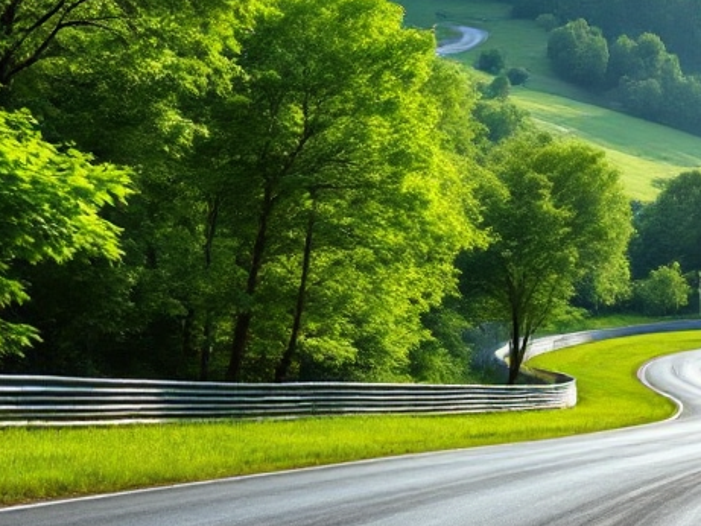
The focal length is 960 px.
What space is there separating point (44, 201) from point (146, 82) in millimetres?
5615

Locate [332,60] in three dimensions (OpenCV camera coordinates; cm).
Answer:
(-27, -528, 2689)

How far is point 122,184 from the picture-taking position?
17.0 m

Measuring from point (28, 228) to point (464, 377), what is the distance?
37.8 m

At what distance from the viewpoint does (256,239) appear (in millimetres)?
28807

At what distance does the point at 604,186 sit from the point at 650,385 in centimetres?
1318

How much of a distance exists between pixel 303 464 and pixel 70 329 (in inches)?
501

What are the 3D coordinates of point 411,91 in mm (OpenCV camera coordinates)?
(1892, -4833, 28464)

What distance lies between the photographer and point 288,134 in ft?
87.5

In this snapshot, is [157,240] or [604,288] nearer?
[157,240]

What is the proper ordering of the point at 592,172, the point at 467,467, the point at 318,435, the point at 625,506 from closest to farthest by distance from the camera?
the point at 625,506, the point at 467,467, the point at 318,435, the point at 592,172

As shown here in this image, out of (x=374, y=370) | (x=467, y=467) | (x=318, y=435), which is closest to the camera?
(x=467, y=467)

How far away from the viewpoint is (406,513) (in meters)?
9.71

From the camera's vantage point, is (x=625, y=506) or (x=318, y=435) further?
(x=318, y=435)

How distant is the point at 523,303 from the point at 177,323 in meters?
24.8

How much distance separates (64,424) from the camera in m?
17.7

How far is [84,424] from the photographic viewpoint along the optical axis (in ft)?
59.5

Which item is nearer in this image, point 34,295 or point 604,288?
point 34,295

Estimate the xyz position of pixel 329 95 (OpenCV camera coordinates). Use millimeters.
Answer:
(-365, -4379, 26924)

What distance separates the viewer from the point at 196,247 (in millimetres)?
29044

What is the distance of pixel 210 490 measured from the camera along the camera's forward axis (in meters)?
12.5

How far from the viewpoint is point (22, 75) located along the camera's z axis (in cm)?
2265

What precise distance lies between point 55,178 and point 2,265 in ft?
6.01
